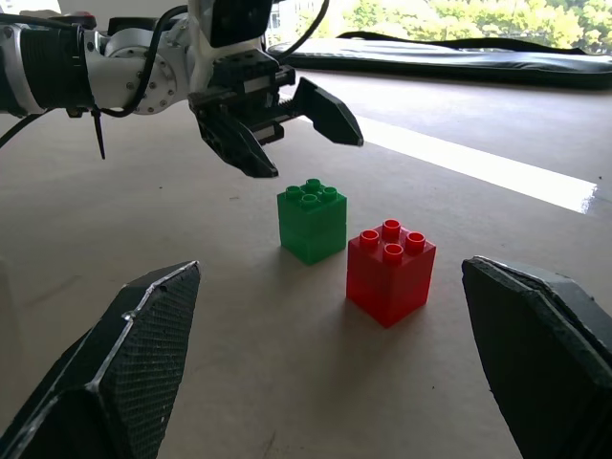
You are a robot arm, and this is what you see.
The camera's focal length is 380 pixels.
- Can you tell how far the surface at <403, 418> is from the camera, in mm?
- Estimated at 149 mm.
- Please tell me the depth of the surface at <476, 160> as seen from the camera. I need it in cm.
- Close to 36 cm.
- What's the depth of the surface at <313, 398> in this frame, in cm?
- Estimated at 16 cm.
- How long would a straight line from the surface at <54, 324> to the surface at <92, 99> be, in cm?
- Best guess: 17 cm.
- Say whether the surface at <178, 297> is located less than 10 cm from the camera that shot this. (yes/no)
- Yes.
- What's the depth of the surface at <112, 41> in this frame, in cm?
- 28 cm.
